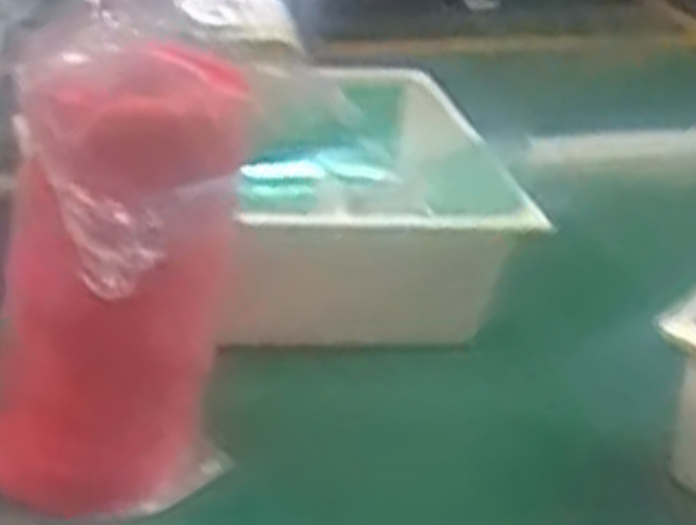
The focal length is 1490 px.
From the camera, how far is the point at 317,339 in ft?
3.565

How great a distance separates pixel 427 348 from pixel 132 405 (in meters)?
0.314

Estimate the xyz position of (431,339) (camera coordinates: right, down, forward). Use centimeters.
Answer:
(6.2, 5.7, 113.3)

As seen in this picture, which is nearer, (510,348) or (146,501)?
(146,501)

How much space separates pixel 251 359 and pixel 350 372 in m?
0.073

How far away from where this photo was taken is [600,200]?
1265 mm

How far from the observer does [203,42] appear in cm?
77.4

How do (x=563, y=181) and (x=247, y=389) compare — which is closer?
(x=247, y=389)

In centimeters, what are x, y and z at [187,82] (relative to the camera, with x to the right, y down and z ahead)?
(-8.6, -9.7, 80.3)

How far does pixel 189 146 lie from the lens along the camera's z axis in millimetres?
857

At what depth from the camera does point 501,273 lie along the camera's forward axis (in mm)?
1137

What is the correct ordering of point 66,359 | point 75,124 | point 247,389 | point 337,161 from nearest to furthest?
1. point 75,124
2. point 66,359
3. point 247,389
4. point 337,161

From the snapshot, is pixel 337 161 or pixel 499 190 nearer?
pixel 499 190

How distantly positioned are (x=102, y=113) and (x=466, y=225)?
1.218 ft

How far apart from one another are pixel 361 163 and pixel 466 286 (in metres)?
0.194

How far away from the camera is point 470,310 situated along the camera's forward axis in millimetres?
1139

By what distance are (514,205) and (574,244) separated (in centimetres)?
11.4

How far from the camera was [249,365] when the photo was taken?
1059mm

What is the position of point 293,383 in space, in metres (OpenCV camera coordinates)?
(-0.039, 0.085, 1.056)

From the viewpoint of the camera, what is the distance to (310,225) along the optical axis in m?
1.013

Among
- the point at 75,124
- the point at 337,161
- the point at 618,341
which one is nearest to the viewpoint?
the point at 75,124

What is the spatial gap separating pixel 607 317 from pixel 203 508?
0.384 meters

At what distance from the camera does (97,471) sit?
2.910 feet
